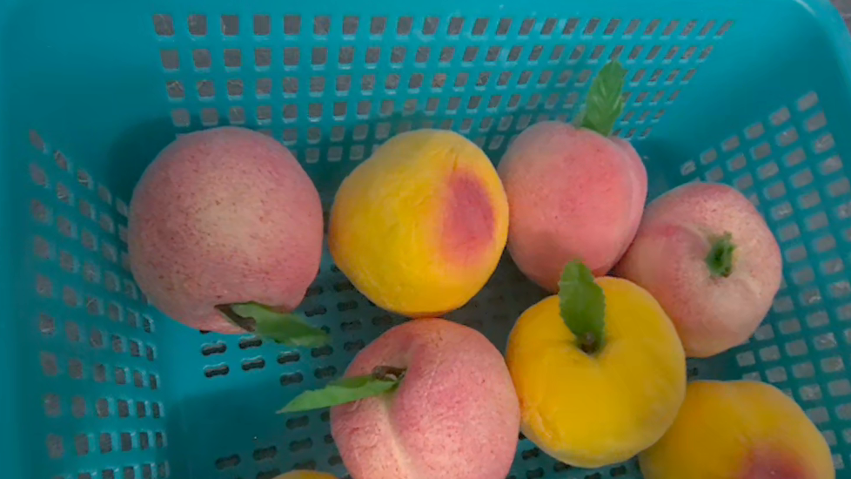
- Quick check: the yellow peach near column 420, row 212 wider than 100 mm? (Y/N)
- N
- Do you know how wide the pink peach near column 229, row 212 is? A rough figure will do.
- approximately 66 mm
